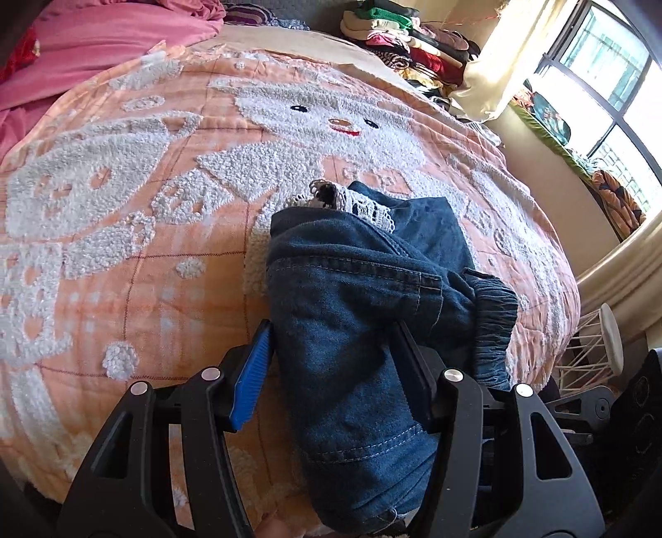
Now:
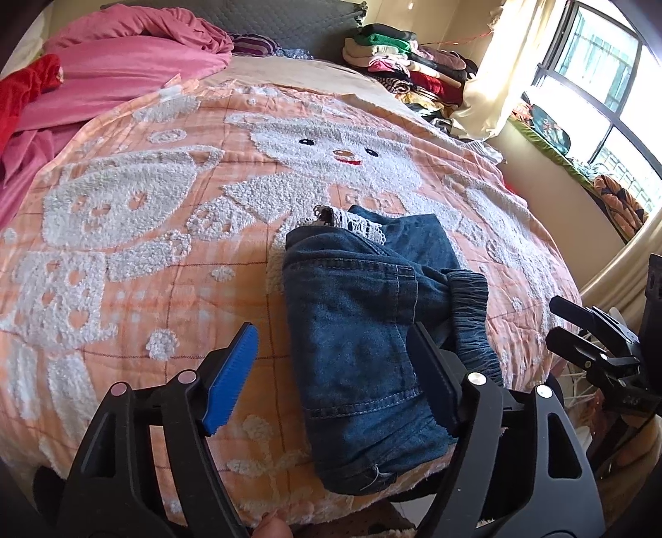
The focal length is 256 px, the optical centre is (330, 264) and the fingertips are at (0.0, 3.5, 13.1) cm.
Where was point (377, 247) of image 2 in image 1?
[393, 241]
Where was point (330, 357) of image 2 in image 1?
[332, 389]
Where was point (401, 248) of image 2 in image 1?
[410, 237]
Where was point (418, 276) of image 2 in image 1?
[445, 288]
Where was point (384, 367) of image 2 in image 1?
[398, 398]
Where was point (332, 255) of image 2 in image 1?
[336, 253]
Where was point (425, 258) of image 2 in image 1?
[436, 250]
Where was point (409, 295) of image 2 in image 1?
[430, 314]
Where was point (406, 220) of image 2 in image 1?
[416, 203]
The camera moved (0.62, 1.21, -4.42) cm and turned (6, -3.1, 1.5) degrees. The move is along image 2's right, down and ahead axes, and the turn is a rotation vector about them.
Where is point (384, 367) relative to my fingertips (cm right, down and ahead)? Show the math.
Match in image 1: (398, 398)
Lens distortion: too large to triangulate
Estimated depth ≈ 13.7 cm
Right of the camera ≈ 3.2 cm
Down from the camera ≈ 5.9 cm
From the fingertips = (right, down, depth) - fingertips = (3.2, 5.9, 13.7) - (0.0, 3.5, 13.1) = (3.2, 2.4, 0.6) cm
Between the fingers? no
